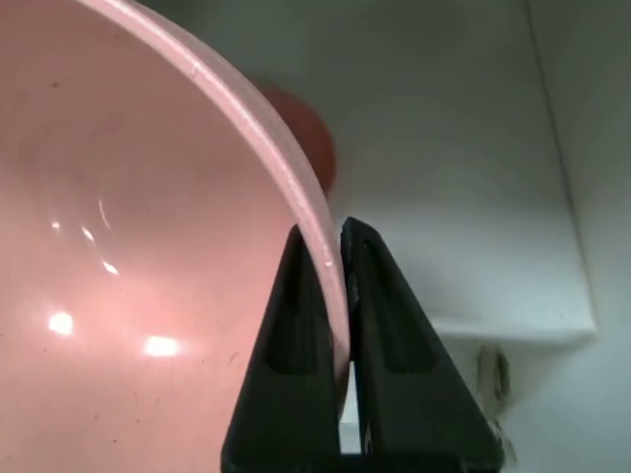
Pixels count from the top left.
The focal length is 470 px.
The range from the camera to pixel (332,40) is 37.0 cm.
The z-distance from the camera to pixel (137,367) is 15.6 cm.
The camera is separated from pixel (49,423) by 14.2 cm.
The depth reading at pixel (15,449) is 13.5 cm.
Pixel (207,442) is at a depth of 13.9 cm.
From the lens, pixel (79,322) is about 15.6 cm away.
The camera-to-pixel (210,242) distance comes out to 14.8 cm.
